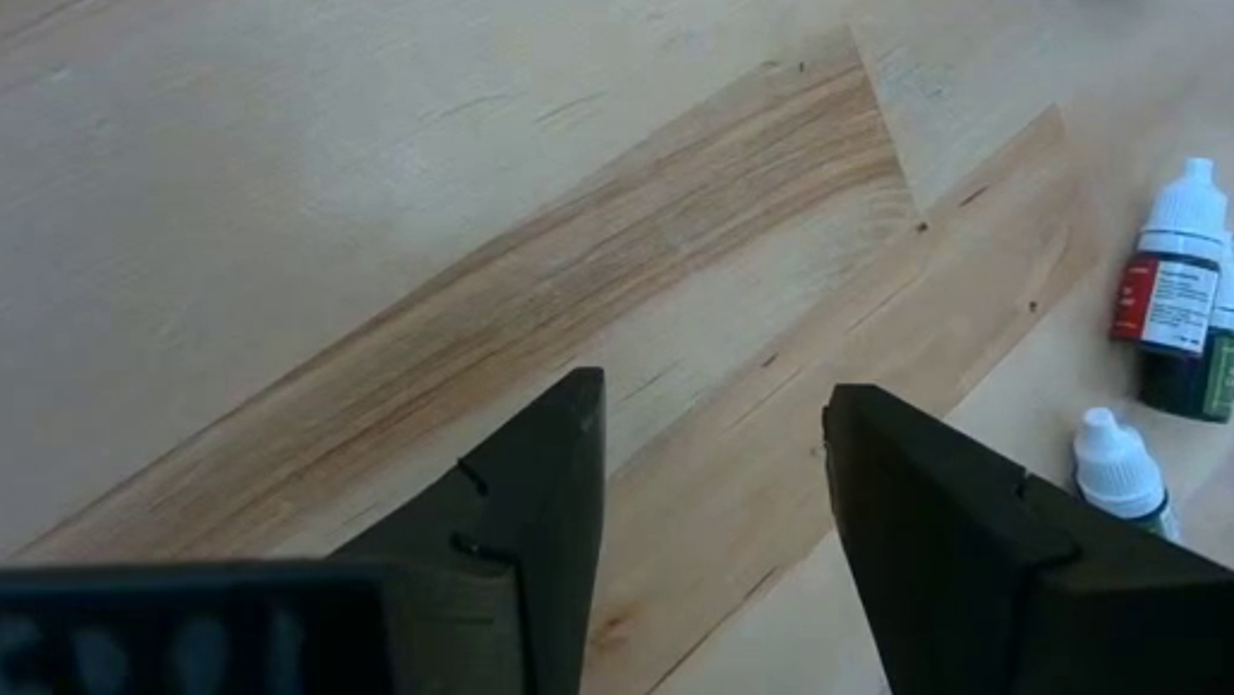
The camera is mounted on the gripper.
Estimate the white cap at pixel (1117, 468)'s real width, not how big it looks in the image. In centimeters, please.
approximately 1.7 centimetres
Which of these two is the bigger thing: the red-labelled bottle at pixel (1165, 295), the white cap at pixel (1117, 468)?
the red-labelled bottle
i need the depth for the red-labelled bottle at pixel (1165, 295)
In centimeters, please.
approximately 18.0 centimetres
